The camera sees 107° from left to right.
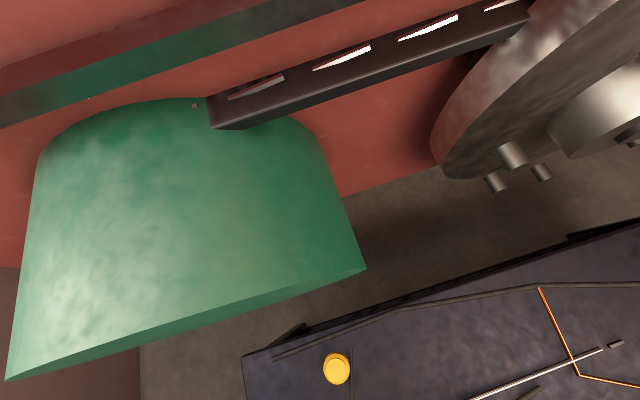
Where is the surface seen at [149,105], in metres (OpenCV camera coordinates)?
(-0.327, -0.181, 0.458)

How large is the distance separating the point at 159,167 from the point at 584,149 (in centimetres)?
109.2

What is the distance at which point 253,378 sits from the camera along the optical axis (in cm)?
105.0

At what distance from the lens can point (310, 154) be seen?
60.7cm

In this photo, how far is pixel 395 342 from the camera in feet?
3.371

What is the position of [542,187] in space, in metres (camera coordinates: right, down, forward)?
(1.815, -0.102, 1.945)

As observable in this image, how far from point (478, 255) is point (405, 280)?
23.35 inches

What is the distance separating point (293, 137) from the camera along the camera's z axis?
58.0cm

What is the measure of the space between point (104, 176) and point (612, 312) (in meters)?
1.721

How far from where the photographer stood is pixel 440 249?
74.30 inches

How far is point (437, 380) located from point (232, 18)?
131.0 cm

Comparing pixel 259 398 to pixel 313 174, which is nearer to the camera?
pixel 313 174

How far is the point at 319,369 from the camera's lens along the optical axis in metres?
1.030

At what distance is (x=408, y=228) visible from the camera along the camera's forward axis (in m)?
1.972

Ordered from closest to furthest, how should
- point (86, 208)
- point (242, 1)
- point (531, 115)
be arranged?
point (242, 1)
point (86, 208)
point (531, 115)

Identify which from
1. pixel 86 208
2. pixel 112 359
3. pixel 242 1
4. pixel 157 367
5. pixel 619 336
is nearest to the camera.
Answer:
pixel 242 1

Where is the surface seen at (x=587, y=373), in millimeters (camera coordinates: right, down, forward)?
(1026, 665, 914)

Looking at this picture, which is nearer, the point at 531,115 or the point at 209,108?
the point at 209,108

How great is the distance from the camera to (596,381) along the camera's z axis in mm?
904

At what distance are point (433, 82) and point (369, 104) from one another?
0.189 m

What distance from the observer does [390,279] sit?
1.861 metres

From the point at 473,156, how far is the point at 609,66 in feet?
1.135

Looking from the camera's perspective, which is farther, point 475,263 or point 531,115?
point 475,263
